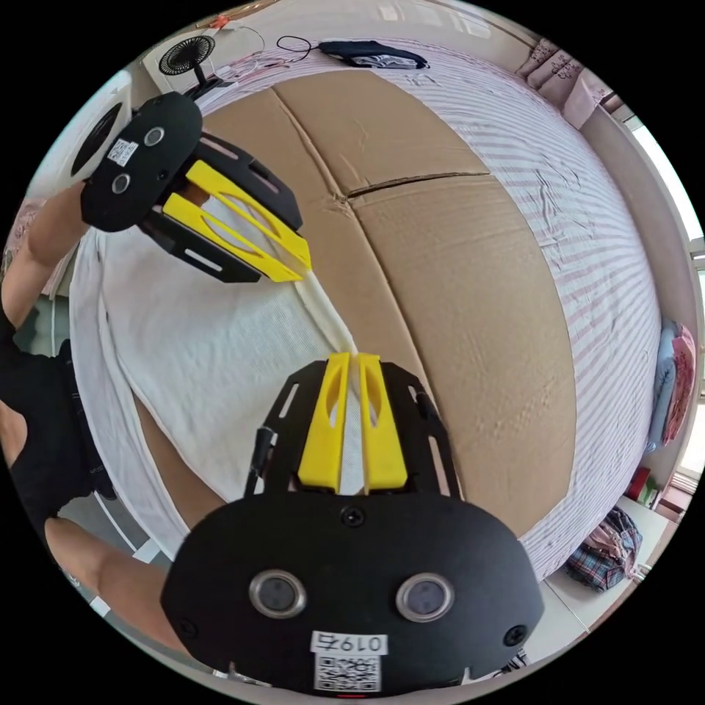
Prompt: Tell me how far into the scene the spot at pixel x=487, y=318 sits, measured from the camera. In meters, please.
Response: 0.246 m

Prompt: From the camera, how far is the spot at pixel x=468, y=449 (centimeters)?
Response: 24.7 cm

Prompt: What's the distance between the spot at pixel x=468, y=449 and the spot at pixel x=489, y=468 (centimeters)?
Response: 6.4 cm

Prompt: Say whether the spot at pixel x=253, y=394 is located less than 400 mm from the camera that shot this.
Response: yes

